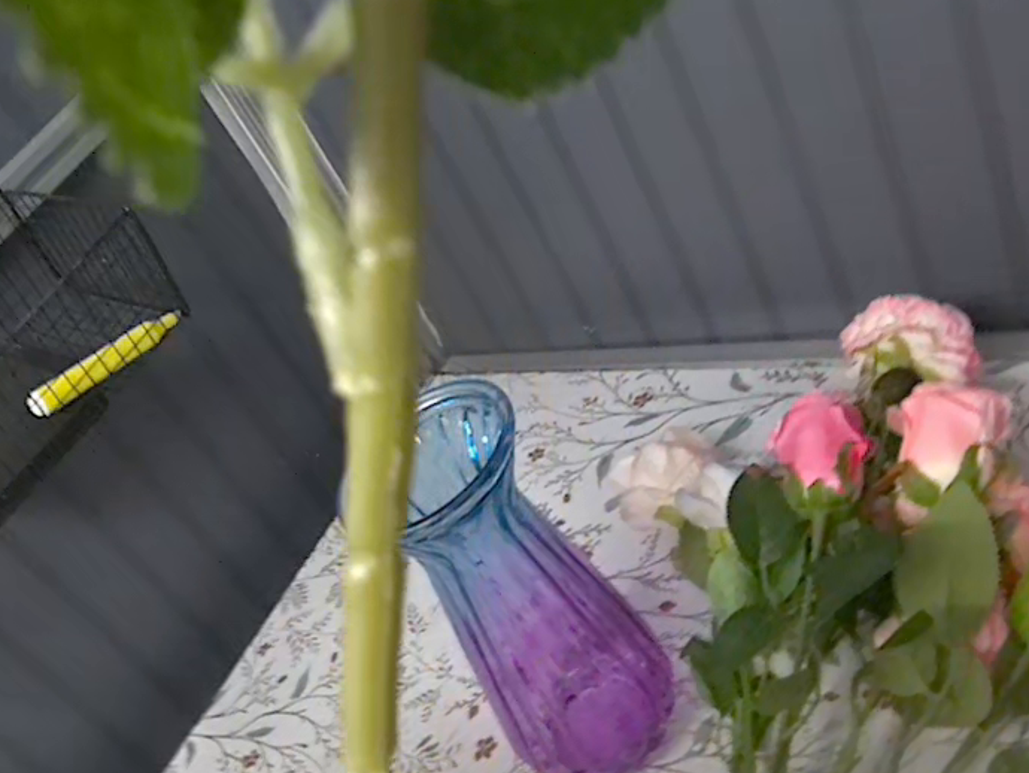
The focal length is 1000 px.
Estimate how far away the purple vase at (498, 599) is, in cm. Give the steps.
Actual size ≈ 7.7 cm
Edge pixels: (453, 628), (578, 550)
Apparent size = √((578 - 453)² + (628 - 550)²) = 147 px
Distance from the camera = focal length × actual size / apparent size = 1000 × 7.7 / 147 = 52.4 cm
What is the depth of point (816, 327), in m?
0.753
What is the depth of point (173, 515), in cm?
88.0
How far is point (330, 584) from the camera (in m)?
0.859
